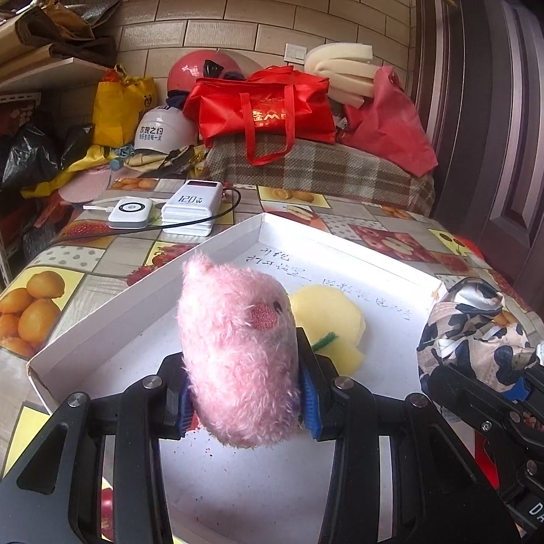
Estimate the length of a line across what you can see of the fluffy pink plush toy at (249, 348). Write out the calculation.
Physical size ≈ 3.9 cm
Edge pixels: (183, 354), (297, 345)
Size in pixels = √((297 - 183)² + (354 - 345)²) = 114 px
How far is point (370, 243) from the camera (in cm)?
39.5
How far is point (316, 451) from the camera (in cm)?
12.4
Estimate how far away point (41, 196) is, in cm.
69.2
